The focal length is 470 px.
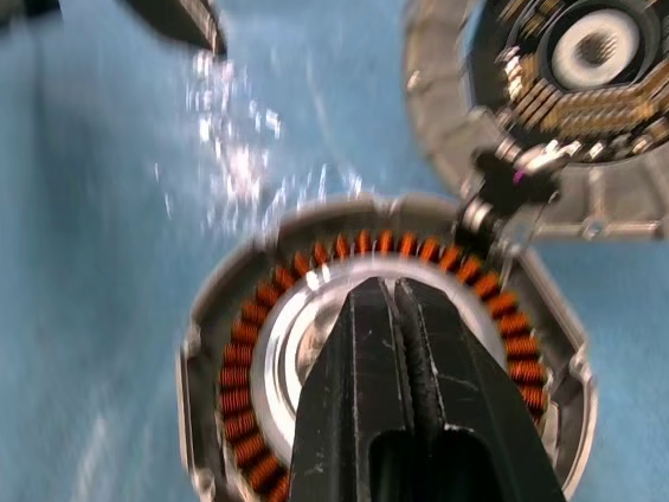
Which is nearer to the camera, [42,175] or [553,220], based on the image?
[553,220]

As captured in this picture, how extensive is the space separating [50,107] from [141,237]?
0.11m

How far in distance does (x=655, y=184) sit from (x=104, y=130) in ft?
0.69

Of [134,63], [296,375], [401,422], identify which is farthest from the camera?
[134,63]

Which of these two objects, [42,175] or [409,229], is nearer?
[409,229]

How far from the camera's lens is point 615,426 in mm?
121

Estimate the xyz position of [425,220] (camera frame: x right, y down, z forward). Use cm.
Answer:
(2.5, -0.8, 13.1)

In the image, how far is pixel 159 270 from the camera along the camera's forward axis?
0.17 meters

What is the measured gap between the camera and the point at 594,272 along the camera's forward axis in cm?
14.7

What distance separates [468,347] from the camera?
7.0 centimetres

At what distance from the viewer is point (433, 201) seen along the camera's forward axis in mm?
130

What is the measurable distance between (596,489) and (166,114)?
0.21 metres

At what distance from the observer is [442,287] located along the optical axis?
4.76 inches

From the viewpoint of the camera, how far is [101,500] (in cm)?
12.3

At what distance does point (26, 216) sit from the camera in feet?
0.61

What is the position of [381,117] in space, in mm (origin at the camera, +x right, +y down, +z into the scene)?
(20, -57, 200)

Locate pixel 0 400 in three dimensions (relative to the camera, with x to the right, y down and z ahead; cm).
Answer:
(-10.1, 4.5, 14.2)

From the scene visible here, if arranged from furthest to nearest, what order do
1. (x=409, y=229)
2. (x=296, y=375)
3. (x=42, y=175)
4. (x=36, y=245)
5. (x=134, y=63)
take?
(x=134, y=63), (x=42, y=175), (x=36, y=245), (x=409, y=229), (x=296, y=375)

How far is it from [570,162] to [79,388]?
0.15 m

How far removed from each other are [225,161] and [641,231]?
0.486ft

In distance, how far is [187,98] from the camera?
0.22m

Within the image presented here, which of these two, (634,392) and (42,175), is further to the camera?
(42,175)

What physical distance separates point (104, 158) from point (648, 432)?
0.22 metres
